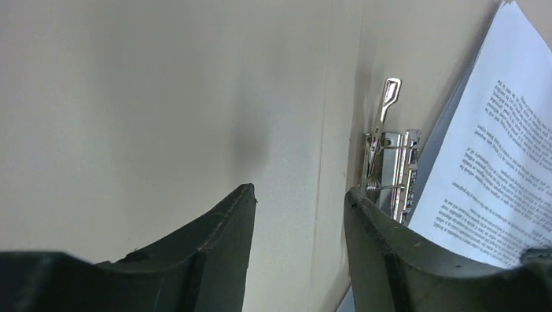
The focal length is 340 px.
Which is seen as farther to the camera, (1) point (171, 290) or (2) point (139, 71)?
(2) point (139, 71)

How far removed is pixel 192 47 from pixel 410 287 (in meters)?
0.150

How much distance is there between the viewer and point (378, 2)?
0.644ft

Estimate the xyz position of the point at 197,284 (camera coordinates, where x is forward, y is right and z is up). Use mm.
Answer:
(71, -16, -26)

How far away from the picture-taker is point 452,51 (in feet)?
0.718

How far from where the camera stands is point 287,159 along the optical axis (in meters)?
0.197

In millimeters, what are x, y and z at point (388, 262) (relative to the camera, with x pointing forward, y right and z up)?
(76, 25, -24)

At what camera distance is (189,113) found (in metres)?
0.176

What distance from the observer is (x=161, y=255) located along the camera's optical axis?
77 millimetres

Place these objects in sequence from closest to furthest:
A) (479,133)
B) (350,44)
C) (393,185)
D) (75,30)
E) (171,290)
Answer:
1. (171,290)
2. (75,30)
3. (350,44)
4. (393,185)
5. (479,133)

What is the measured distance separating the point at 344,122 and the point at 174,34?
4.15 inches

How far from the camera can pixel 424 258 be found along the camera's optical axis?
0.239ft

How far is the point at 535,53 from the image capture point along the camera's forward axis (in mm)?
241

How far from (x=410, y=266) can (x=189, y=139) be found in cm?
13.7

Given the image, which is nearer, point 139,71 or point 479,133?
point 139,71

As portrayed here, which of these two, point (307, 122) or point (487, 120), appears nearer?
point (307, 122)

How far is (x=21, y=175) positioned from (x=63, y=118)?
32 millimetres

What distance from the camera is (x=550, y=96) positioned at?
0.255 metres

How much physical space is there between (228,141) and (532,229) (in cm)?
27.3

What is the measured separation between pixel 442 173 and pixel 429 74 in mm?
69

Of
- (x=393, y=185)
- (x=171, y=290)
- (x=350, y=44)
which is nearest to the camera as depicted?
(x=171, y=290)

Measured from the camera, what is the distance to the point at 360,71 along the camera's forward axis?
0.658 feet

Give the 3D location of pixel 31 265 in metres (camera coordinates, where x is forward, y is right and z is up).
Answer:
(0.034, -0.024, -0.011)
